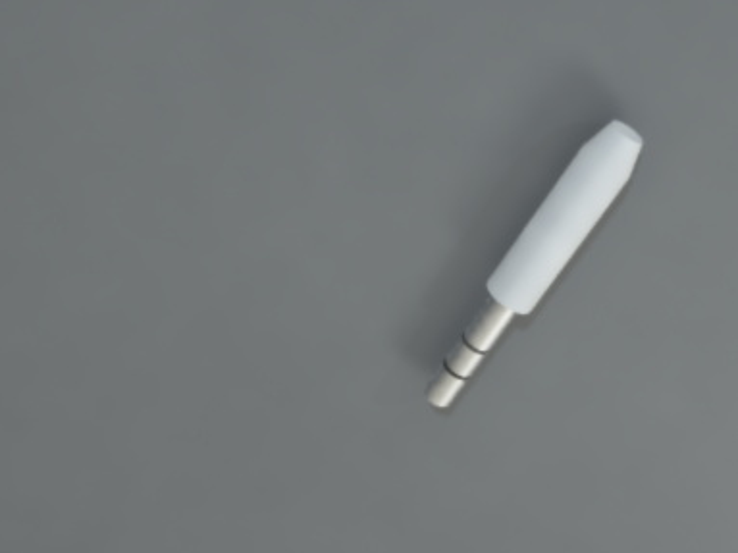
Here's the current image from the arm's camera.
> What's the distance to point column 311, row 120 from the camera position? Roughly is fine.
roughly 22 cm
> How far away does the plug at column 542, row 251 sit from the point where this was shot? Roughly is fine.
roughly 21 cm
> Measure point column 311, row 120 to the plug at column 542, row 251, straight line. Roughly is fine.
roughly 5 cm
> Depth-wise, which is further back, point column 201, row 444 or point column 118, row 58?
point column 201, row 444
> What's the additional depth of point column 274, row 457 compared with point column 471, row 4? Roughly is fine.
roughly 6 cm
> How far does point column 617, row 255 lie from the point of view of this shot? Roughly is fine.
roughly 22 cm
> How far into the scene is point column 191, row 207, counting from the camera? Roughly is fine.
roughly 23 cm
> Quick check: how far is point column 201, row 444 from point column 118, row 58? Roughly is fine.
roughly 9 cm
